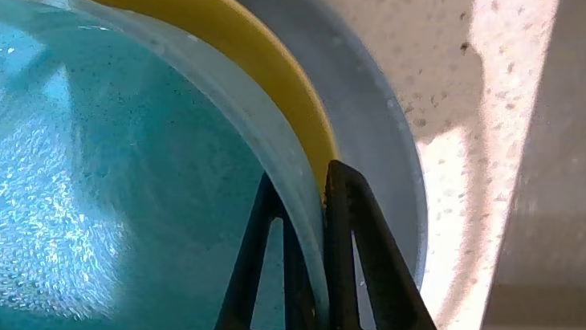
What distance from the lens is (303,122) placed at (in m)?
0.15

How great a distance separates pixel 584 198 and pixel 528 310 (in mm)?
111

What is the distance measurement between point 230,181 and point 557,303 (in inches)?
17.17

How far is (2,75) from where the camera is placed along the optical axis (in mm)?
146

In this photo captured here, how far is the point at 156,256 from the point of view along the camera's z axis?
0.547 feet

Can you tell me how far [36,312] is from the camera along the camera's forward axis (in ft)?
0.55

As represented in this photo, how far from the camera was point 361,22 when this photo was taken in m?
0.16

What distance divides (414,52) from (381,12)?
0.02 m

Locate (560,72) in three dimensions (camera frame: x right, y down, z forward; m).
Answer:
(0.202, -0.069, 0.414)

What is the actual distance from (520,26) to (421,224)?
6.9 centimetres

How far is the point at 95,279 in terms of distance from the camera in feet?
0.56

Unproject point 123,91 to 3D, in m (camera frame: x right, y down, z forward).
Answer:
(-0.050, -0.021, 0.150)

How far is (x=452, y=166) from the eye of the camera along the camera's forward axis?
0.18m

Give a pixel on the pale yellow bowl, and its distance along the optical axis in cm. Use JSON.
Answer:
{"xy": [192, 7], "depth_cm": 14.1}

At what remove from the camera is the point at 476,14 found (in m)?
0.17
